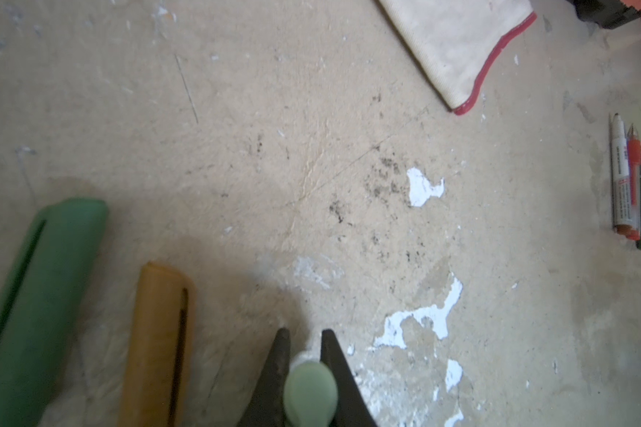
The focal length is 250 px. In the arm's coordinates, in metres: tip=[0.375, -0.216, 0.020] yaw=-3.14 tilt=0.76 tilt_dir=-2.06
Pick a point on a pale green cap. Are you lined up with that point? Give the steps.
Pale green cap: at (309, 394)
Going straight down, the gripper lands at: (299, 339)
Error right in the image ≈ -0.015 m (as if seen from straight overhead; perspective puts the point's pixel right of the landing spot)
Error up in the image ≈ 0.002 m
Image right, in the arm's axes = (cos(yaw), sin(yaw)) = (cos(-3.14), sin(-3.14)) = (-1.000, -0.002)
Image up, in the arm's axes = (-sin(yaw), cos(yaw)) = (0.002, -1.000)
Move = error right * image right + error up * image up = -0.015 * (-1.000, -0.002) + 0.002 * (0.002, -1.000) = (0.015, -0.002) m
Target = tip + move = (0.375, -0.216) + (0.015, -0.002) = (0.390, -0.218) m
Distance to move = sqrt(0.015^2 + (-0.002)^2) = 0.015 m
Lined up (within 0.02 m)? 0.015 < 0.02, so yes
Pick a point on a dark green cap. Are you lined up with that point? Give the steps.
Dark green cap: at (39, 312)
Going straight down, the gripper lands at: (299, 339)
Error right in the image ≈ -0.077 m
Error up in the image ≈ 0.018 m
Image right, in the arm's axes = (cos(yaw), sin(yaw)) = (cos(-3.14), sin(-3.14)) = (-1.000, -0.002)
Image up, in the arm's axes = (-sin(yaw), cos(yaw)) = (0.002, -1.000)
Move = error right * image right + error up * image up = -0.077 * (-1.000, -0.002) + 0.018 * (0.002, -1.000) = (0.077, -0.018) m
Target = tip + move = (0.375, -0.216) + (0.077, -0.018) = (0.452, -0.234) m
Distance to move = sqrt(0.077^2 + (-0.018)^2) = 0.079 m
Lined up (within 0.02 m)? 0.079 >= 0.02, so no
